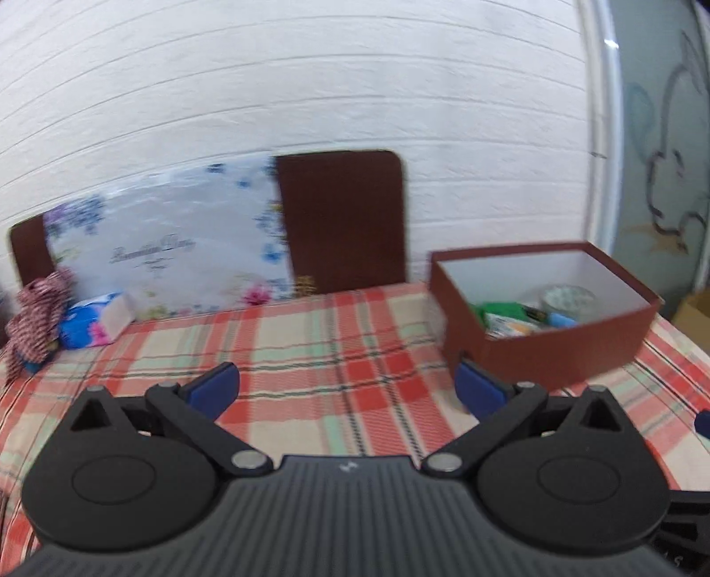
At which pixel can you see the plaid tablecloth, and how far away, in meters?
(310, 355), 0.423 meters

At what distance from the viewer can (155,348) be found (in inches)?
17.56

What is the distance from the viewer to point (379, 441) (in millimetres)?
293

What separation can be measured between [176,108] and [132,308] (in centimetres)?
36.9

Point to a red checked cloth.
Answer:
[37, 320]

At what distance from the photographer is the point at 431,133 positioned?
513 mm

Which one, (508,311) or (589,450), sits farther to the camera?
(508,311)

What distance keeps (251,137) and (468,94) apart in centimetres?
38.5

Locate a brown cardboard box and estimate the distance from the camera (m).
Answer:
(559, 355), 0.278 m

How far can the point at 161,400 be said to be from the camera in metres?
0.079

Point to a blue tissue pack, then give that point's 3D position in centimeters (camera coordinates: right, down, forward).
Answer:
(97, 323), at (-41.0, 6.1, 43.5)

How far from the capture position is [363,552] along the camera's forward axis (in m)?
0.038

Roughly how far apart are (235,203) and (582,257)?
56.4 cm

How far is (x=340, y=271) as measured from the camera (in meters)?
0.567

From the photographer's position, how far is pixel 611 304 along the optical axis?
366 mm

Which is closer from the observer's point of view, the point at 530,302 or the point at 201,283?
the point at 530,302

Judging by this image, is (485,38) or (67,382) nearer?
(67,382)

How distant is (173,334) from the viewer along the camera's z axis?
478 mm

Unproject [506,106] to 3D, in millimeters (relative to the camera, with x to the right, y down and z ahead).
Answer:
(305, -341, 505)

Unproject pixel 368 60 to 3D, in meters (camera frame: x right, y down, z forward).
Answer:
(0.038, -0.370, 0.447)

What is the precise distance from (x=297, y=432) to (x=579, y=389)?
0.329 m

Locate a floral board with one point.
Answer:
(168,262)
